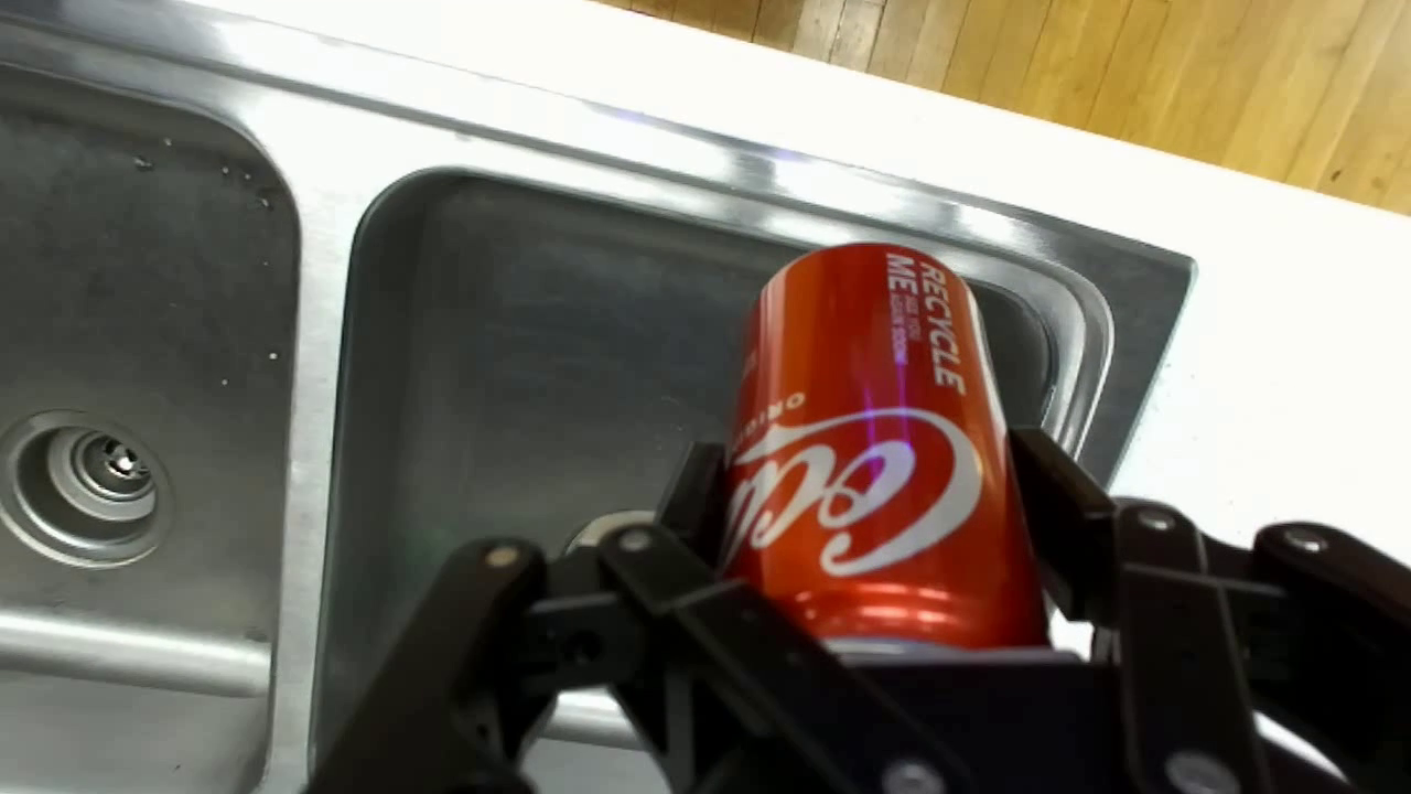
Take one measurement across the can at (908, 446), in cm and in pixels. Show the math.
Actual size ≈ 5.1 cm
Opposite edges: (731, 446), (1008, 446)
Size in the image = 1008 - 731 = 277 px
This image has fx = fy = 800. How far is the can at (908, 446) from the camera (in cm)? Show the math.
Distance = focal length · actual size / size in the image = 800 · 5.1 / 277 = 14.7 cm
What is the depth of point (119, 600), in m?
0.565
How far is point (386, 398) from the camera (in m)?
0.464
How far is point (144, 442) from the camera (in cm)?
53.7
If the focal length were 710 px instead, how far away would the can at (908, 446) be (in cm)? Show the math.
Distance = focal length · actual size / size in the image = 710 · 5.1 / 277 = 13.1 cm
